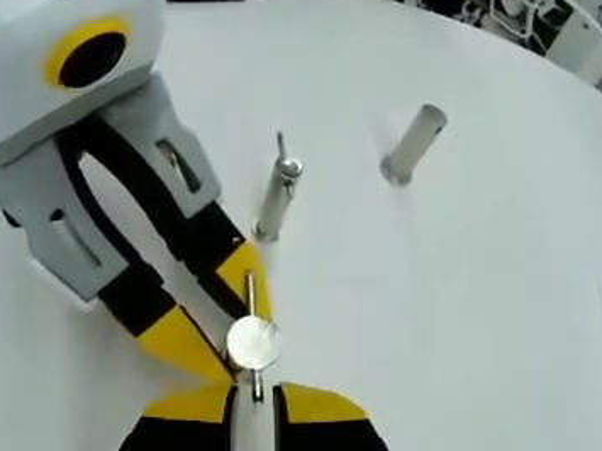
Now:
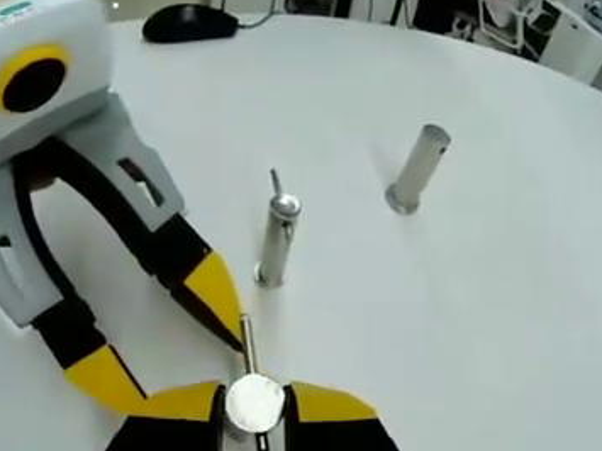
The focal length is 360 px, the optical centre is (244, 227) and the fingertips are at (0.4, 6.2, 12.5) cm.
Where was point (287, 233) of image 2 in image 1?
[288, 192]
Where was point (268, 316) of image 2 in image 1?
[264, 269]
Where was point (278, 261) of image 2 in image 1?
[277, 218]
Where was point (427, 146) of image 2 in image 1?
[424, 124]
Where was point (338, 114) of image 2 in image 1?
[342, 84]
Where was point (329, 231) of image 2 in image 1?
[327, 194]
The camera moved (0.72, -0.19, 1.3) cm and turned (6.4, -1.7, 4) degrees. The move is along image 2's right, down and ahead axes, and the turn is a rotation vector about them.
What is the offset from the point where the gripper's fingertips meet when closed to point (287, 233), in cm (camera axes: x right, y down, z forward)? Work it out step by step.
Match in image 1: (288, 192)
Lens distortion: too large to triangulate
Depth by eye ~ 15.8 cm
Right of the camera = (x - centre x) * depth / focal length = (287 - 244) * 15.8 / 360 = 1.9 cm
Down from the camera = (y - centre y) * depth / focal length = (233 - 227) * 15.8 / 360 = 0.3 cm
From the fingertips = (right, down, depth) - fingertips = (1.9, 0.3, 15.8) - (0.4, 6.2, 12.5) = (1.5, -5.9, 3.3) cm
Would the fingertips close on that exact spot? no
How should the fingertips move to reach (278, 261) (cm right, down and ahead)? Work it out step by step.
Match in image 1: (277, 218)
Lens distortion: small
Corrected for the turn = (277, 218) rotated by (-6.4, 1.7, -4) degrees = (289, 256)
Disparity in x = 289 - 278 = 11 px
Pixels from centre = 289 - 244 = 45 px
Depth = (focal length * move right - pixels from centre * move ahead) / disparity = (360 * 0.72 - 45 * 1.3) / 11 = (259.2 - 58.5) / 11 = 200.7 / 11 = 18.2 cm
Right of the camera = (x - centre x) * depth / focal length = (278 - 244) * 18.2 / 360 = 1.7 cm
Down from the camera = (y - centre y) * depth / focal length = (261 - 227) * 18.2 / 360 = 1.7 cm
From the fingertips = (right, down, depth) - fingertips = (1.7, 1.7, 18.2) - (0.4, 6.2, 12.5) = (1.3, -4.5, 5.7) cm
Would the fingertips close on that exact spot? no
